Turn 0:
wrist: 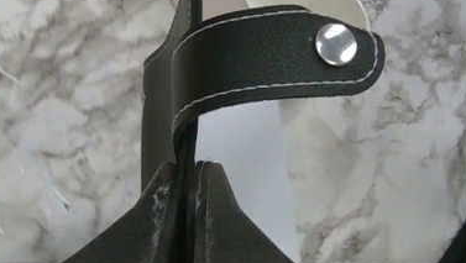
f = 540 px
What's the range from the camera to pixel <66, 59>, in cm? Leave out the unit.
35.4
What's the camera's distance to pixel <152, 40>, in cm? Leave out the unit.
39.3
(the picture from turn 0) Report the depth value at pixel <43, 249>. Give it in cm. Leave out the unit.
30.3
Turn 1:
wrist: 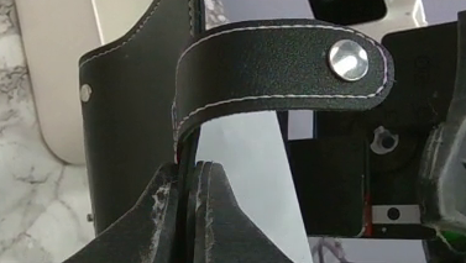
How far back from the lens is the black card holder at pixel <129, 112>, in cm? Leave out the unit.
17.3
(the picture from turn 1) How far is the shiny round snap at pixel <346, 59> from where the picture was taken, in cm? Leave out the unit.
11.1
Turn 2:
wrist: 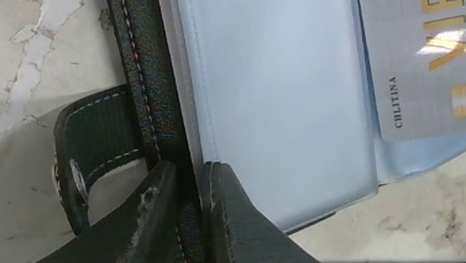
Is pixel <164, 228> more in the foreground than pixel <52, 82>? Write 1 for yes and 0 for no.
1
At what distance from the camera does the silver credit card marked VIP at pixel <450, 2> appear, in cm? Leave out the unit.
16.0
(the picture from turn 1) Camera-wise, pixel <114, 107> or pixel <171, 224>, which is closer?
pixel <171, 224>
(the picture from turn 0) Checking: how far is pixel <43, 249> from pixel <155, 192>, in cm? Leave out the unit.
21.4
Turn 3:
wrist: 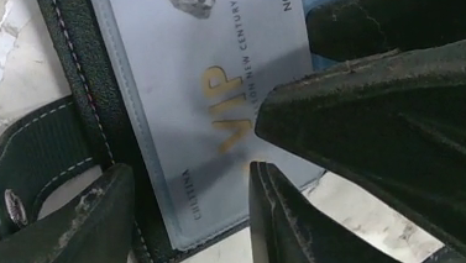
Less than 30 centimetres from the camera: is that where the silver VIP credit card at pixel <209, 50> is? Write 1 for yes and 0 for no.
1
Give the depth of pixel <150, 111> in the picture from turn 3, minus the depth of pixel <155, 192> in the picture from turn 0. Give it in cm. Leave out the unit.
2.9
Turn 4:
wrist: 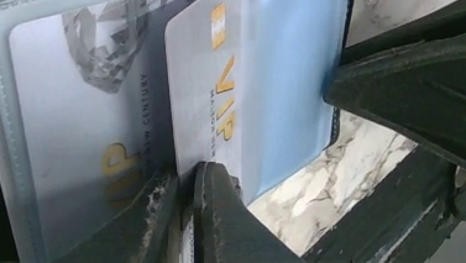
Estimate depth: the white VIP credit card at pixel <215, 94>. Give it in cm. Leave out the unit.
15.2
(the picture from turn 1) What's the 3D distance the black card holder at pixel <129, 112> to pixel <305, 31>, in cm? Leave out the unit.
8.0
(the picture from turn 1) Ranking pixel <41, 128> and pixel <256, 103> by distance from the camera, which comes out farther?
pixel <41, 128>
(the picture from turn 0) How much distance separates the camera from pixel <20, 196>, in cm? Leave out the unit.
30.7
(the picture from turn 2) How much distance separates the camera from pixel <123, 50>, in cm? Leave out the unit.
13.7
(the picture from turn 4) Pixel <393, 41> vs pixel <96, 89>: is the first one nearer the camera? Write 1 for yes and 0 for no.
0
